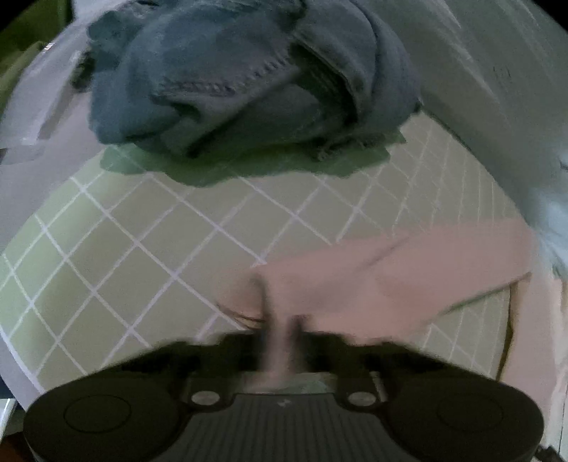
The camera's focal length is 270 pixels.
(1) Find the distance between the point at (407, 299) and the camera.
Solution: 20.1 cm.
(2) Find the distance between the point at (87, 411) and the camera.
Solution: 4.5 cm.
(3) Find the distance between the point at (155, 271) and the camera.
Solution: 16.4 cm.
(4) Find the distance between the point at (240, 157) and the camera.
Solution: 21.7 cm.
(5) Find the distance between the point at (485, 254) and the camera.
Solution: 25.5 cm.
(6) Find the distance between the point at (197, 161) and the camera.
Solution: 20.7 cm.
